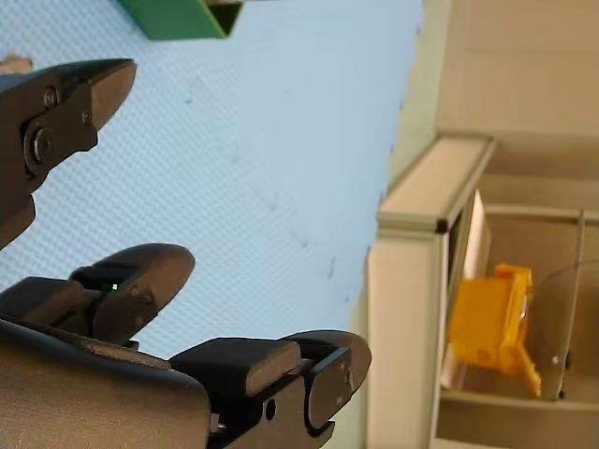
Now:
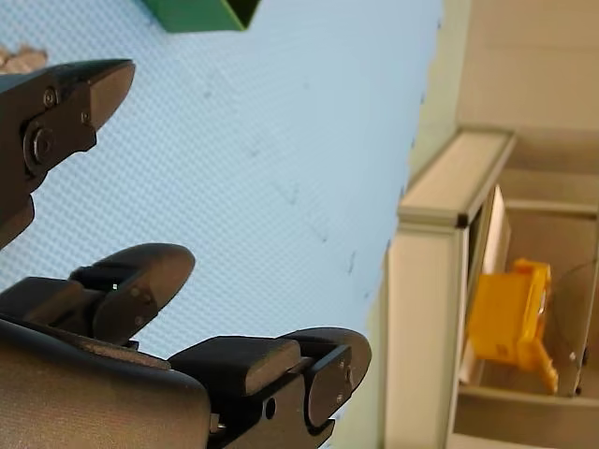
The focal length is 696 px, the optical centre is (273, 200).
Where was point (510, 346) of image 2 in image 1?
[492, 351]
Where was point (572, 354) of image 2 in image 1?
[555, 358]
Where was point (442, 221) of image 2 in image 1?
[421, 226]
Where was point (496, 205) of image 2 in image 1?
[476, 210]
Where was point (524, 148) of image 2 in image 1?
[504, 153]
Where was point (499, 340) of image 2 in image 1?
[480, 344]
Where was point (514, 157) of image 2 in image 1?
[493, 162]
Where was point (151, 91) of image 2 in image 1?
[133, 97]
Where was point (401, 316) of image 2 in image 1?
[381, 322]
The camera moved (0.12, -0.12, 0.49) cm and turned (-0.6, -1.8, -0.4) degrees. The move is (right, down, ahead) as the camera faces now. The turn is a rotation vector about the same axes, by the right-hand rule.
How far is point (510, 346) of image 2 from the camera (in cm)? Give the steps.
Same point in image 1: (492, 351)
Lens distortion: too large to triangulate
Depth ≈ 156.2 cm
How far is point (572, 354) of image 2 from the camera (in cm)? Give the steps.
Same point in image 1: (555, 358)
Lens distortion: too large to triangulate
Depth ≈ 165.4 cm
